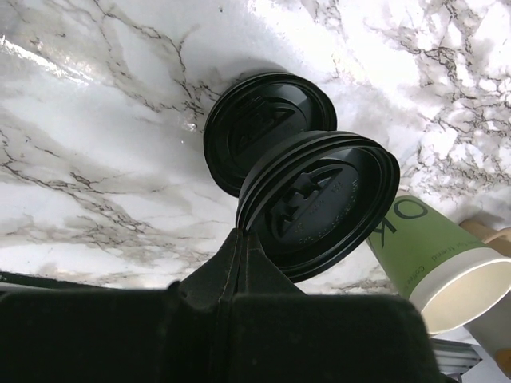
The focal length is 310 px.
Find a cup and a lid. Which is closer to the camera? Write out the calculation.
Cup: at (441, 267), depth ~ 22.7 cm
Lid: at (270, 107), depth ~ 19.6 cm
Comparison: 19.6 < 22.7
Closer: lid
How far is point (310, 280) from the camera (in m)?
0.357
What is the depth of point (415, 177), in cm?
30.7
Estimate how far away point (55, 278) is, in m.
0.256
